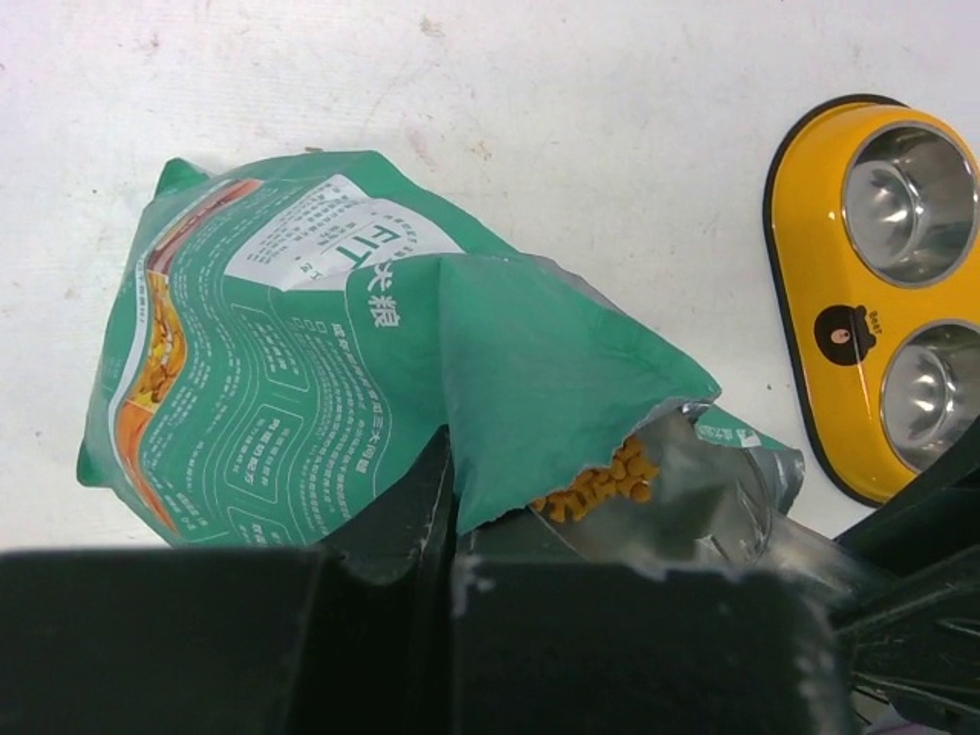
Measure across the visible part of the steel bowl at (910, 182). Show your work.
Real span: about 13.4 cm
Edges: (911, 123), (911, 285)
Span in the image = 285 - 123 = 162 px
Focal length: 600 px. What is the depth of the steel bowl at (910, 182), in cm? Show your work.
Depth = focal length * real span / span in the image = 600 * 13.4 / 162 = 49.6 cm
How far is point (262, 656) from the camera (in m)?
0.030
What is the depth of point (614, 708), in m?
0.028
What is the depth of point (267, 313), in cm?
17.1
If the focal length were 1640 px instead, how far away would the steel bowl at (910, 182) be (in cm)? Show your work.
Depth = focal length * real span / span in the image = 1640 * 13.4 / 162 = 135.7 cm
